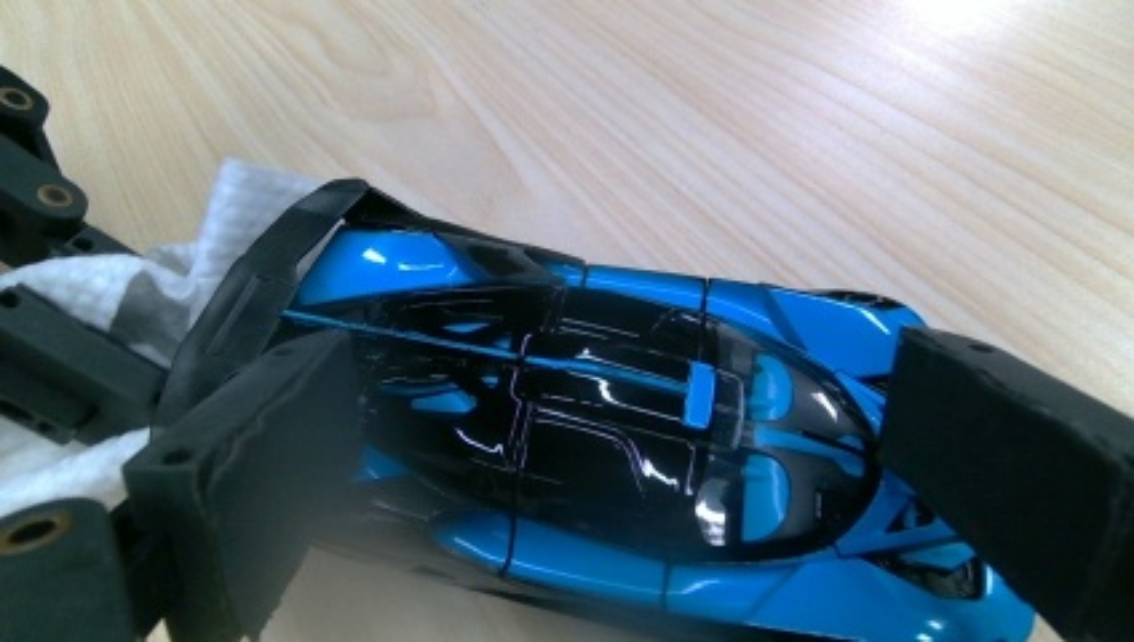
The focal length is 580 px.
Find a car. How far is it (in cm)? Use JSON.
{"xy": [624, 415], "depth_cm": 8.9}
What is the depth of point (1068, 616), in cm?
6.1
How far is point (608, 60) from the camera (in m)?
0.198
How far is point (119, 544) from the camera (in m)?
0.047
